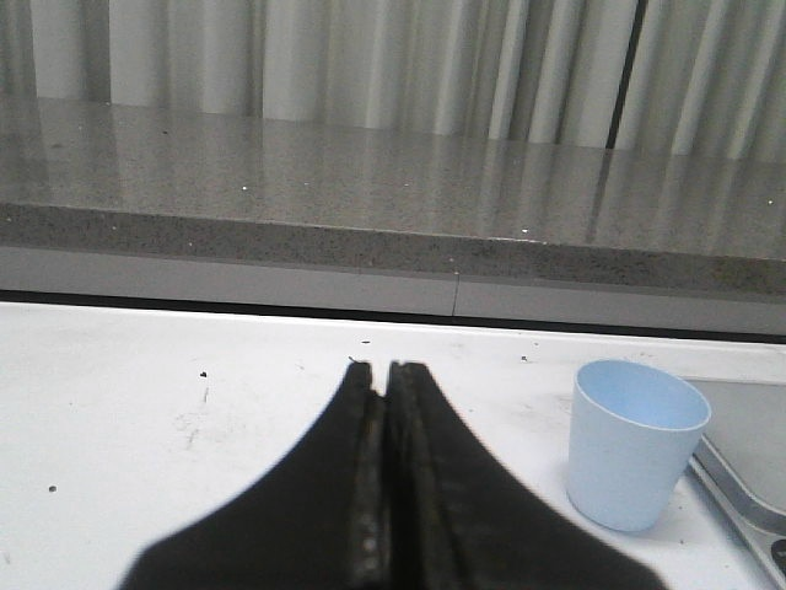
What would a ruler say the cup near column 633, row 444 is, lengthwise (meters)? It's 0.103 m long.
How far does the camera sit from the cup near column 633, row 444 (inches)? Somewhere near 13.3 in.
